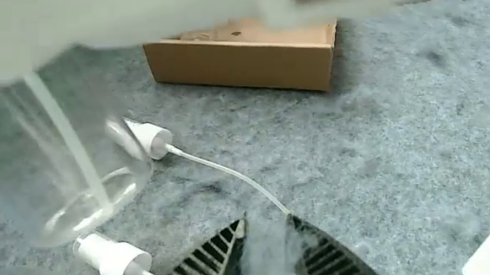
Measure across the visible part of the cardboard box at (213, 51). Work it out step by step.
True span ≈ 14.8 cm
Opposite edges: (144, 49), (331, 56)
Apparent span = √((331 − 144)² + (56 − 49)²) = 187 px
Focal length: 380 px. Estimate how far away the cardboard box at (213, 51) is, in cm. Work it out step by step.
Distance = focal length × true span ÷ apparent span = 380 × 14.8 ÷ 187 = 30.1 cm
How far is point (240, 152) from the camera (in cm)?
27.7
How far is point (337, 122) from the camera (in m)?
0.295
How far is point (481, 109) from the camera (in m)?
0.299
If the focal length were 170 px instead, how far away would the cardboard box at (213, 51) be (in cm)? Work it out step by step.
Distance = focal length × true span ÷ apparent span = 170 × 14.8 ÷ 187 = 13.5 cm
